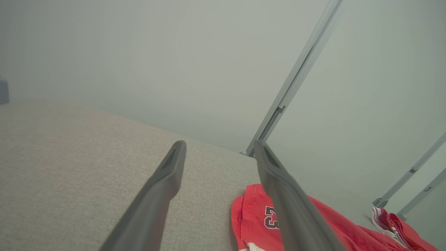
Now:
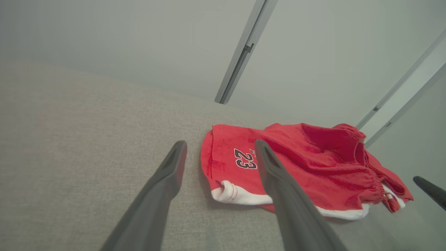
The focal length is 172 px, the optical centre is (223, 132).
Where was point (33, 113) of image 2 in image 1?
[133, 165]
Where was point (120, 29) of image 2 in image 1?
[179, 93]
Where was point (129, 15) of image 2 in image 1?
[188, 83]
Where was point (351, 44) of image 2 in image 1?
[379, 109]
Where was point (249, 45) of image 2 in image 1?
[281, 107]
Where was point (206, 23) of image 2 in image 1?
[246, 90]
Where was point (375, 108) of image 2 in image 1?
[412, 170]
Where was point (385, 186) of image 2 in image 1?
out of view
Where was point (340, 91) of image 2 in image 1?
[371, 151]
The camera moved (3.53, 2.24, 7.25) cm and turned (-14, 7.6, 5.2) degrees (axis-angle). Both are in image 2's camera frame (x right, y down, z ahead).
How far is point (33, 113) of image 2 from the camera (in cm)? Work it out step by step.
Same point in image 1: (133, 165)
Lens distortion: too large to triangulate
Estimated depth ~ 17.7 cm
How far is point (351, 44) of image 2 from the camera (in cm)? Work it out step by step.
Same point in image 1: (379, 109)
Lens distortion: too large to triangulate
Estimated depth ~ 72.5 cm
